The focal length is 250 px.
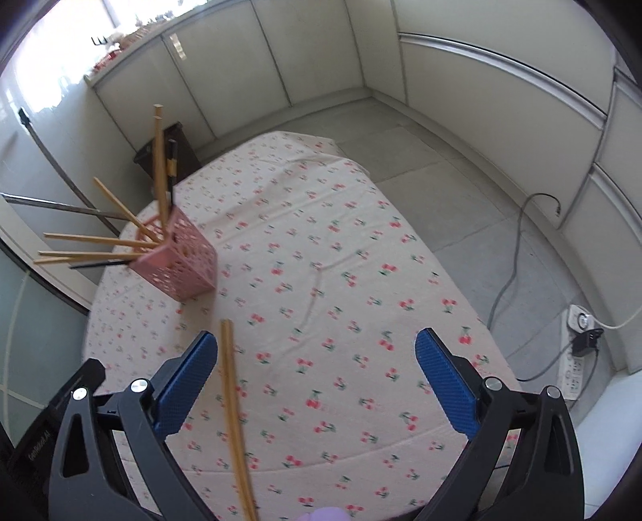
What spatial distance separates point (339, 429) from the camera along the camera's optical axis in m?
0.182

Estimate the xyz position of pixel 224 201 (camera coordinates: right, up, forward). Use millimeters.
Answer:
(-154, 107, 387)

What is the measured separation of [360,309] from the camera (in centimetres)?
24.0

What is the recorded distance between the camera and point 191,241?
0.278 m

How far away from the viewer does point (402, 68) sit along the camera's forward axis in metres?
0.670

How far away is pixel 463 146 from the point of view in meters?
0.650

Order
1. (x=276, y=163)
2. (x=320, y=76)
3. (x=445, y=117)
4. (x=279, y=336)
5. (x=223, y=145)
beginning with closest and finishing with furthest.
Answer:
(x=279, y=336) → (x=276, y=163) → (x=445, y=117) → (x=320, y=76) → (x=223, y=145)

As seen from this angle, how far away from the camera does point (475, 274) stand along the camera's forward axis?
482mm

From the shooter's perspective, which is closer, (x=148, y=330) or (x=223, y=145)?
(x=148, y=330)

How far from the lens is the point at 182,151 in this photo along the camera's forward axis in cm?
83.3

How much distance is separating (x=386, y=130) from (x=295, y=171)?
71.3 cm

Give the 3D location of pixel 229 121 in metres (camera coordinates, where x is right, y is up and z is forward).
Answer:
(-0.423, 0.697, 1.004)

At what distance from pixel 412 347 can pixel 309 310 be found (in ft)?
0.360

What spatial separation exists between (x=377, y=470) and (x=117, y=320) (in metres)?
0.447

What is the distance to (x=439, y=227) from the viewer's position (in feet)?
1.875

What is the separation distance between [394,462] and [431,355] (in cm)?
14.2

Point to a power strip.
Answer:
(571,374)

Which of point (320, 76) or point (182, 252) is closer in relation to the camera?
point (182, 252)
